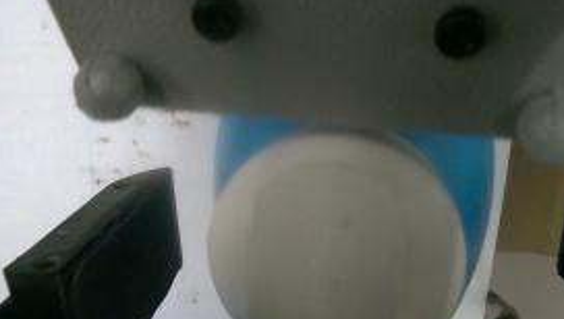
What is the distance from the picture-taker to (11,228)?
362 millimetres

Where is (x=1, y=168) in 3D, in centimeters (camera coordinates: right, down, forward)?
(-20.7, 0.7, 35.2)

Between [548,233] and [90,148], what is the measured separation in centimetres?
40.6

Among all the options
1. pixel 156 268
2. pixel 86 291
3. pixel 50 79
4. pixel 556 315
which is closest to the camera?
pixel 86 291

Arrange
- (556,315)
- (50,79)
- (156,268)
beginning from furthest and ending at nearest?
(556,315) > (50,79) > (156,268)

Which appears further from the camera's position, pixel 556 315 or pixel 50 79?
pixel 556 315

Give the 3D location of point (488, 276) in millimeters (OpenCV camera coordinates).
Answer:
(154, 87, 321)

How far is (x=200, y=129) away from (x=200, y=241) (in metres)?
0.085

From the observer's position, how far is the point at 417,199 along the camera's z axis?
98mm

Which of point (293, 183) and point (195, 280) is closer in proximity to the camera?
point (293, 183)

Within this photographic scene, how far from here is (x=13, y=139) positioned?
0.346 m

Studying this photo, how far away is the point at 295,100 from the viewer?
0.249 ft

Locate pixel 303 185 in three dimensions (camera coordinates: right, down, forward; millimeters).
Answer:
(5, 6, 100)

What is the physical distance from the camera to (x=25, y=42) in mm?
330

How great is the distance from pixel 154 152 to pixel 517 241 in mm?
357

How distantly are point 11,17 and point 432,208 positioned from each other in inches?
13.20

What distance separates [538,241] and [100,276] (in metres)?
0.450

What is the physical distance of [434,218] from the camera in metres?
0.098

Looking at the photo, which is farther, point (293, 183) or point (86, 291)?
point (293, 183)

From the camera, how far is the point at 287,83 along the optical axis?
0.242 ft

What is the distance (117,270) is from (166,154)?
10.23 inches

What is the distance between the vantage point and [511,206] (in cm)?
42.9

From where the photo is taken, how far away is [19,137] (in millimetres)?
345
